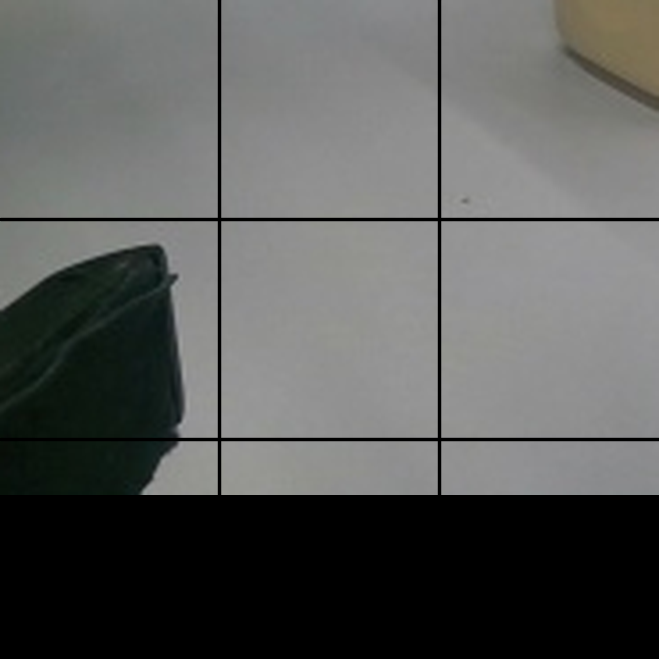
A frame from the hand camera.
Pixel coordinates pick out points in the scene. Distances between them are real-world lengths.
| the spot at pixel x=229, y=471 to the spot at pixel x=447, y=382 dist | 2.0 inches |
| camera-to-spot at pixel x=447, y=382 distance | 7.1 inches |
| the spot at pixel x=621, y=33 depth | 9.3 inches |
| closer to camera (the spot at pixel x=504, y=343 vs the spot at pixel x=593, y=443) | the spot at pixel x=593, y=443 |
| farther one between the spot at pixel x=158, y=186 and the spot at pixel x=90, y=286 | the spot at pixel x=158, y=186 |
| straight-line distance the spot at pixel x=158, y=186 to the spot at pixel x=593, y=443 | 6.5 inches |
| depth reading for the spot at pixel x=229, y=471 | 7.0 inches |
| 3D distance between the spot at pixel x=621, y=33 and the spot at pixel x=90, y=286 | 8.1 inches |
